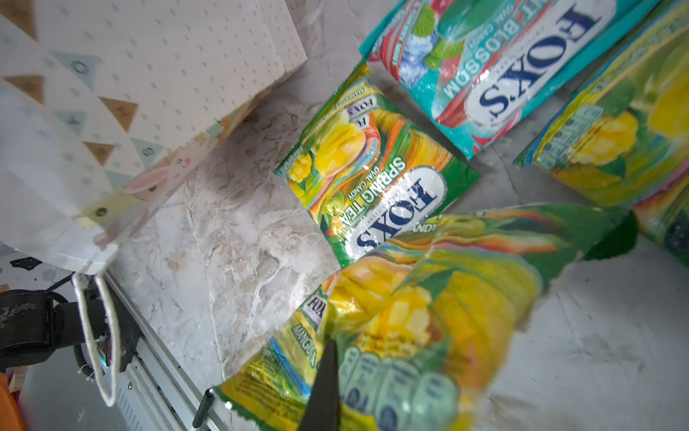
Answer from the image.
<question>the spot at pixel (144,403) further from lens than the teal-red snack located at (503,63)
Yes or no?</question>
<answer>yes</answer>
<question>distance from camera to the spot at pixel (199,142)? Use a full sentence.</question>
<answer>The spot at pixel (199,142) is at a depth of 18 centimeters.</answer>
<question>distance the spot at pixel (73,261) and the teal-red snack located at (503,63)
Use a full sentence.</question>
<answer>The spot at pixel (73,261) and the teal-red snack located at (503,63) sit about 37 centimeters from each other.</answer>
<question>What's the distance from my viewpoint to the spot at pixel (216,35)? Use a full sentence.</question>
<answer>The z-distance from the camera to the spot at pixel (216,35) is 18 centimeters.</answer>
<question>Which of these is closer to the viewer: the spot at pixel (509,154) or the spot at pixel (359,95)? Use a full sentence.</question>
<answer>Out of the spot at pixel (509,154) and the spot at pixel (359,95), closest to the camera is the spot at pixel (509,154).</answer>
<question>The spot at pixel (73,261) is how far from the camera? Use a full sentence.</question>
<answer>The spot at pixel (73,261) has a depth from the camera of 21 centimeters.</answer>
<question>What's the z-distance of the spot at pixel (445,170) from the camera? Use a full sentence.</question>
<answer>From the lens, the spot at pixel (445,170) is about 18 centimeters away.</answer>
<question>What's the 3D distance the spot at pixel (216,35) to the spot at pixel (509,154)? Use a full sentence.</question>
<answer>The distance from the spot at pixel (216,35) to the spot at pixel (509,154) is 24 centimeters.</answer>
